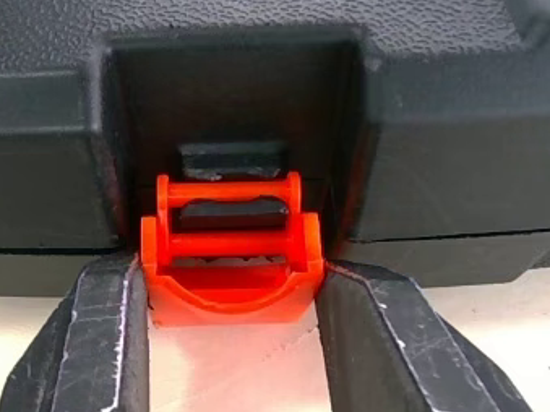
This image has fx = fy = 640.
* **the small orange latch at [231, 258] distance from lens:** 0.105 m.
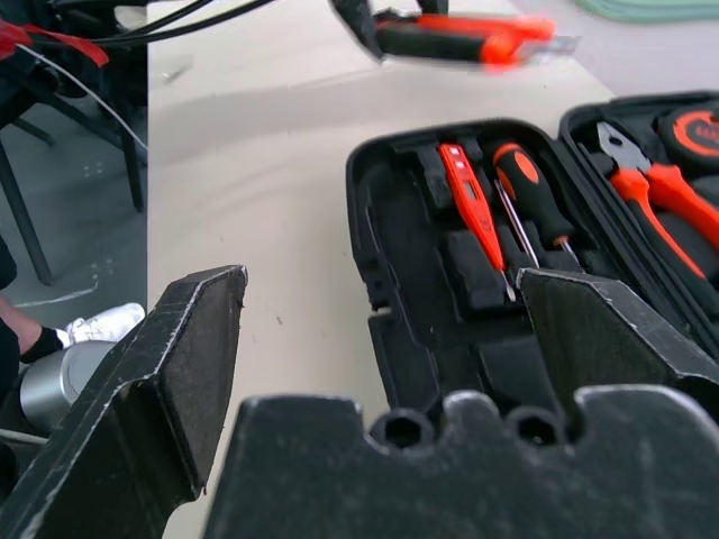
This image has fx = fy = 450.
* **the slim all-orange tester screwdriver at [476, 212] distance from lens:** 0.265 m.
